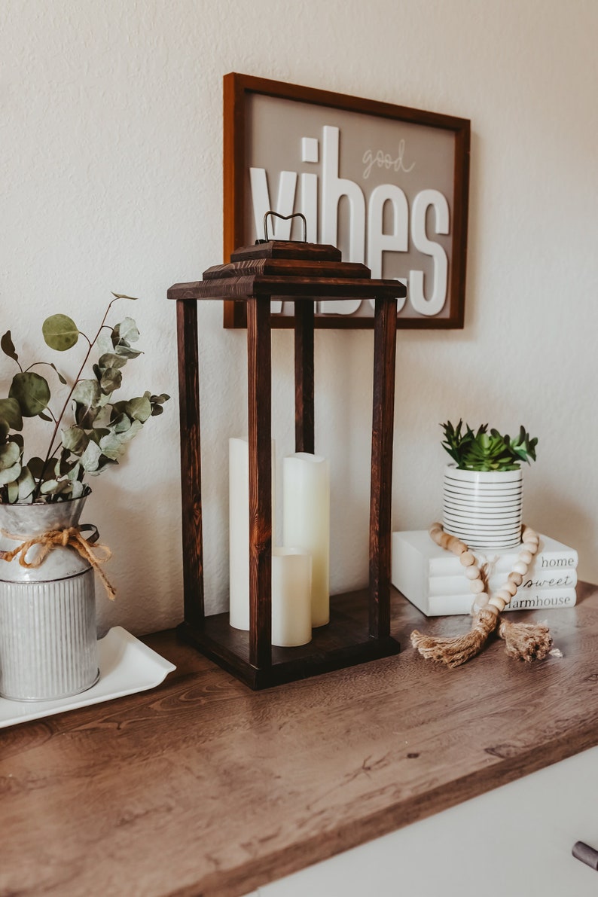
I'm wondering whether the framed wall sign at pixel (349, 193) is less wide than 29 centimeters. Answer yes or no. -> no
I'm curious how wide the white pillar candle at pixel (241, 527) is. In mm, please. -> 56 millimeters
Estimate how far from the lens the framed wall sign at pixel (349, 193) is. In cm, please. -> 167.6 centimeters
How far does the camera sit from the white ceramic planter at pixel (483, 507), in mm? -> 1669 millimeters
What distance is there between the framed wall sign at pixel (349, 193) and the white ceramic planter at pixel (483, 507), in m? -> 0.467 meters
